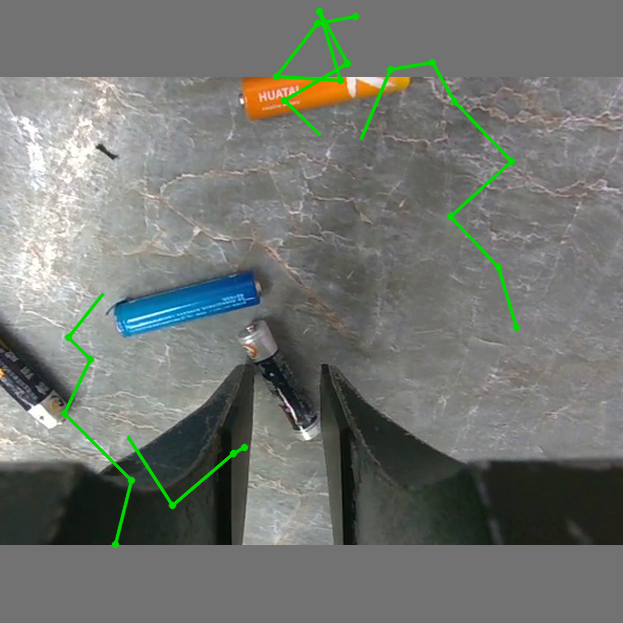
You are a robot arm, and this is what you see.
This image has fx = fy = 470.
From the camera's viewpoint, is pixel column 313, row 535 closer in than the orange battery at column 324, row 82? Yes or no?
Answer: no
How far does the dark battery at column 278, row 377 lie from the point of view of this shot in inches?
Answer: 5.9
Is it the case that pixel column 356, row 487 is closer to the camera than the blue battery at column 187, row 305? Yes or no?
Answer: yes
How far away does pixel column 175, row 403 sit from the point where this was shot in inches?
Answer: 6.1
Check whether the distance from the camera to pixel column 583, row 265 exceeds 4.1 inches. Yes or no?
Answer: yes
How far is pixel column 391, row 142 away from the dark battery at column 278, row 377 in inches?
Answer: 3.1
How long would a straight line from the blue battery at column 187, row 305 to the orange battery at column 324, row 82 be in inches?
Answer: 2.7
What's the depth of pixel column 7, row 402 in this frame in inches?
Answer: 5.9
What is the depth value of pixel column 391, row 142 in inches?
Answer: 5.3
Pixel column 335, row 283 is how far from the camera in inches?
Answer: 5.8
